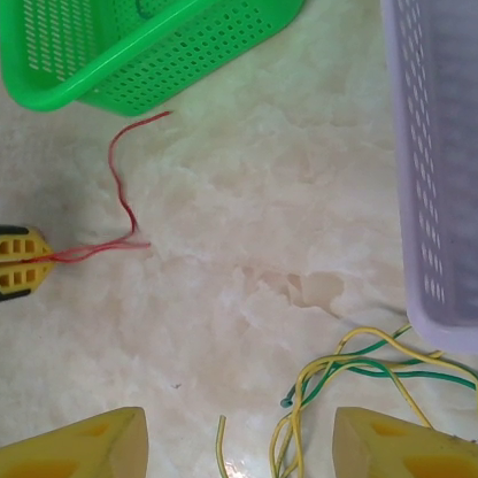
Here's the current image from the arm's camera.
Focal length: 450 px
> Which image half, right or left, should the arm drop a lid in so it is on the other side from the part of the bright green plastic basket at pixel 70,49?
right
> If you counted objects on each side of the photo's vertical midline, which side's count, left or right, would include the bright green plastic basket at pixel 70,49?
left
